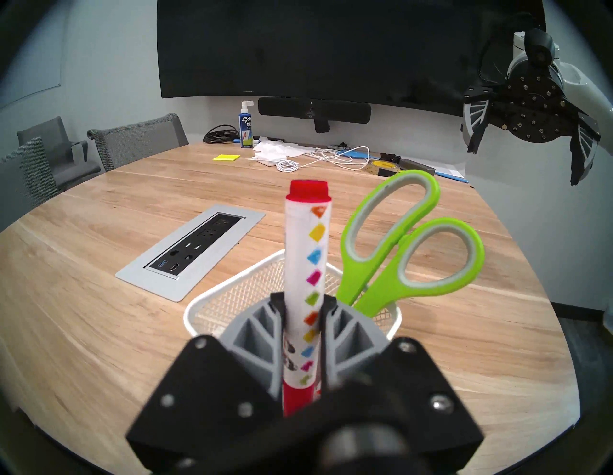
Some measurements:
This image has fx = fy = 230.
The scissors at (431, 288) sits 12.0cm from the camera.
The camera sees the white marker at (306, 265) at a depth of 9.2cm.
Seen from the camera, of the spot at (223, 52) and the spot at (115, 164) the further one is the spot at (223, 52).
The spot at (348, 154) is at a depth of 94.3cm.
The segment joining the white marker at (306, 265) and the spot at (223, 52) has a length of 117.3cm.
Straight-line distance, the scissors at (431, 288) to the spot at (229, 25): 119.9cm.
